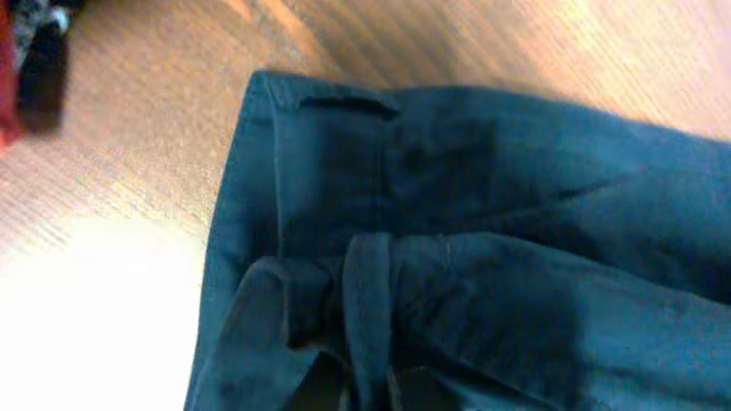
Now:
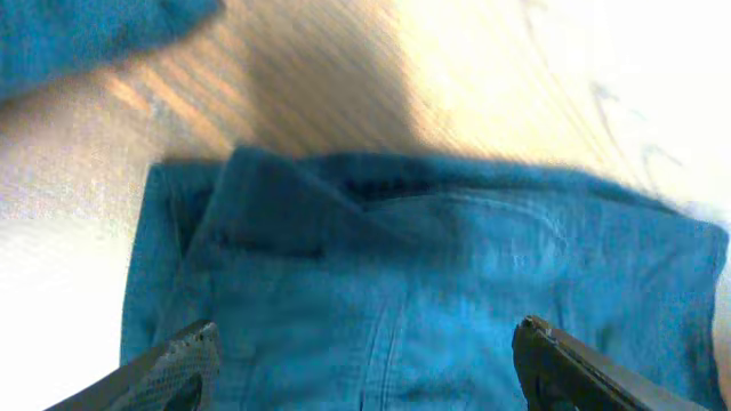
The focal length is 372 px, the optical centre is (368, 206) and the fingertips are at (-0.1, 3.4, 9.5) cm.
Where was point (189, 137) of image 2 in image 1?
[290, 50]
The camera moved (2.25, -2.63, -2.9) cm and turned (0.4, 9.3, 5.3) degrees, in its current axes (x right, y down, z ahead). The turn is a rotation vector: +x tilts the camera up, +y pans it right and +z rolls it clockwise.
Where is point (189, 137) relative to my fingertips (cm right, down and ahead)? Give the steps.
Match in image 1: (290, 50)
Lens distortion: small
With the camera's turn undone = (290, 50) rotated by (-0.4, -9.3, -5.3) degrees = (210, 56)
Shift in y = 56 − 137 = -81 px
Pixels from centre = 56 − 206 = -150 px
Depth = (focal length × move down − pixels from centre × move ahead) ÷ shift = (372 × (-2.63) − (-150) × (-2.9)) ÷ (-81) = (-978.36 − 435) ÷ (-81) = -1413.36 ÷ (-81) = 17.4 cm
Right of the camera = (x − centre x) × depth ÷ focal length = (189 − 368) × 17.4 ÷ 372 = -8.4 cm
Down from the camera = (y − centre y) × depth ÷ focal length = (137 − 206) × 17.4 ÷ 372 = -3.2 cm
From the fingertips = (right, down, depth) − fingertips = (-8.4, -3.2, 17.4) − (-0.1, 3.4, 9.5) = (-8.3, -6.6, 7.9) cm
If I closed now, would that point be between the fingertips? no
